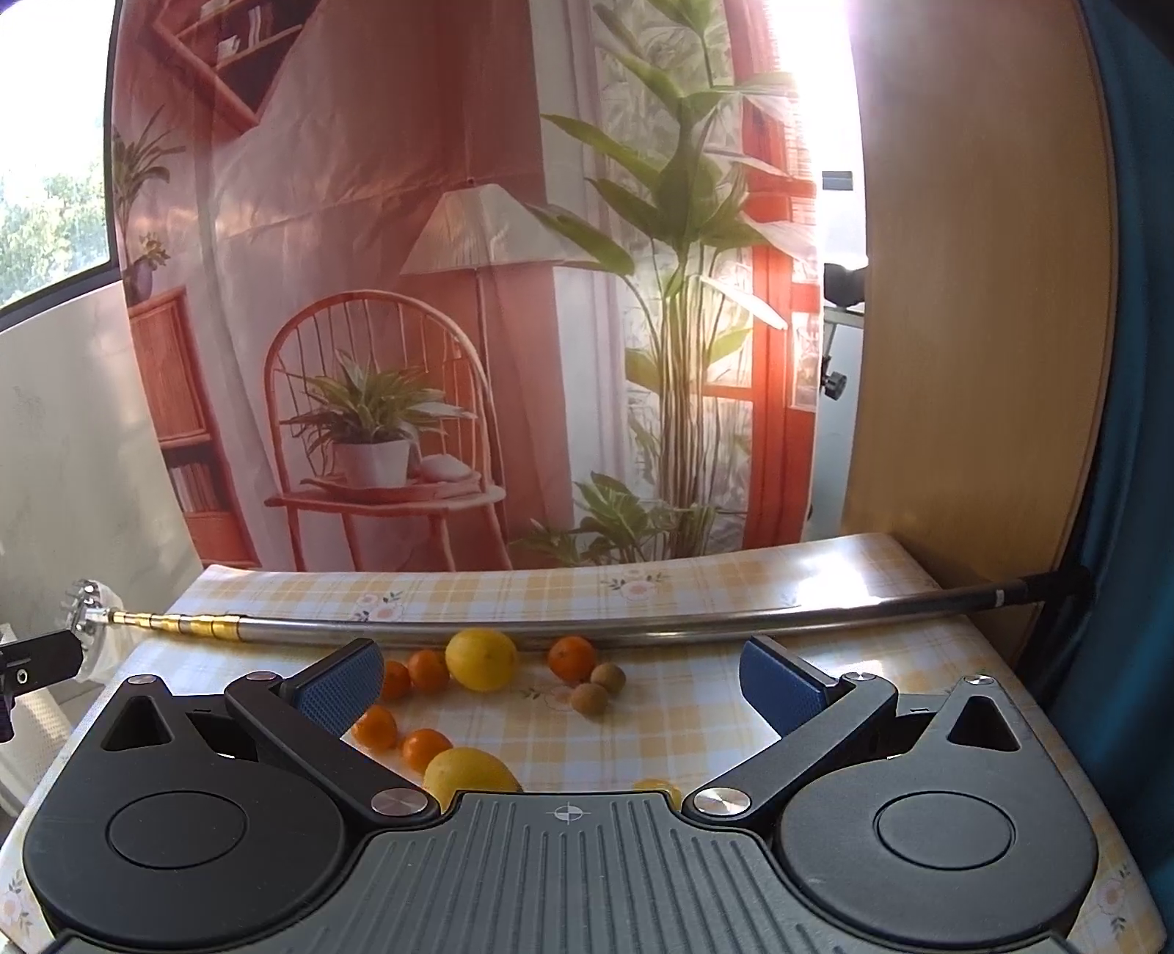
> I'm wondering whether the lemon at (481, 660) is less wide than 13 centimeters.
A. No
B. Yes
B
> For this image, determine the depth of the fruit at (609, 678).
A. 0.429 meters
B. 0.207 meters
A
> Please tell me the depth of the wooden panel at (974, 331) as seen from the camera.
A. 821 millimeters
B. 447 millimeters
B
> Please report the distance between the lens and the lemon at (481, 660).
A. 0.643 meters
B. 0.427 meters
B
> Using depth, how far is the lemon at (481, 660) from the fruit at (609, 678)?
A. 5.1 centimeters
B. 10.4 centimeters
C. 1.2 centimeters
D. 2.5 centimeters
B
